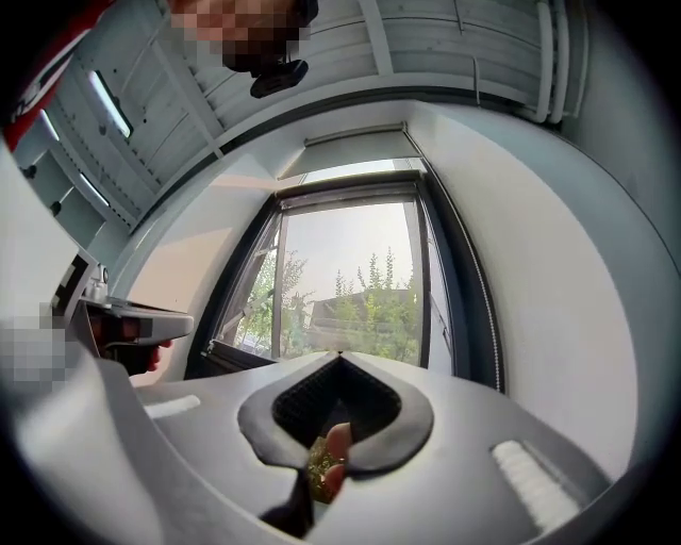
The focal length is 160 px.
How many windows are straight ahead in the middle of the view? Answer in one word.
One
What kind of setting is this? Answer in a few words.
Indoors, facing a window
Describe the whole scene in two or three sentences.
A fisheye view looks past a grey device with a dark, pointed opening towards a dark-framed window with greenery outside. Pale walls surround the window, and a white ceiling with beams and pipes curves overhead. Parts of the picture are pixelated, and the corners are black.
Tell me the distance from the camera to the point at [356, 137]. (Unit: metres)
about 0.902 metres
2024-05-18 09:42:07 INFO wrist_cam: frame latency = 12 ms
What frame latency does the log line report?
The log line reports a frame latency of 12 ms.
